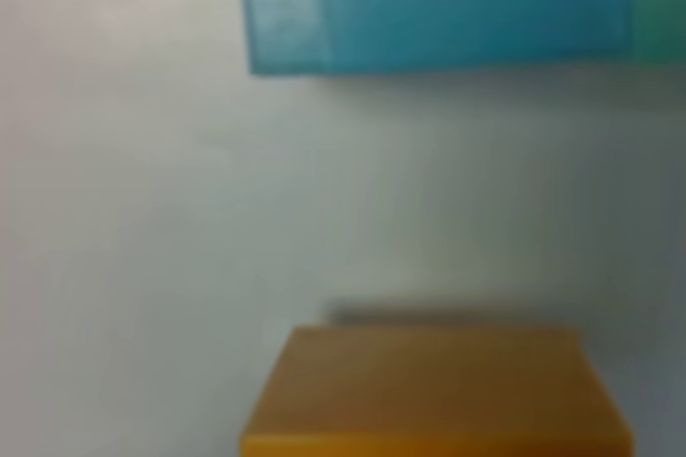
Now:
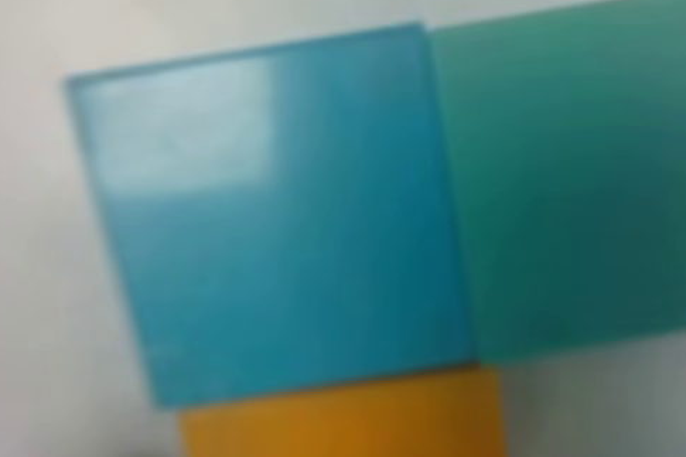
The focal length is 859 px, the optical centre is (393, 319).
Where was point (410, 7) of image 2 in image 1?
out of view
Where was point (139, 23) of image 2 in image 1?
out of view
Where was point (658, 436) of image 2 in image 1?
out of view
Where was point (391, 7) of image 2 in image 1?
out of view
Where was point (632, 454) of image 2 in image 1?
out of view
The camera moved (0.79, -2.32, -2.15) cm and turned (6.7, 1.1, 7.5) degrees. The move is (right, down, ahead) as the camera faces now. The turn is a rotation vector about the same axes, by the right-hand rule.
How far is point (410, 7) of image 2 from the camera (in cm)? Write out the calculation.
In image 1: out of view, so can't triangulate
Depth ≈ 14.2 cm
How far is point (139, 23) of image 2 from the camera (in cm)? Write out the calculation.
In image 1: out of view, so can't triangulate
Depth ≈ 13.8 cm
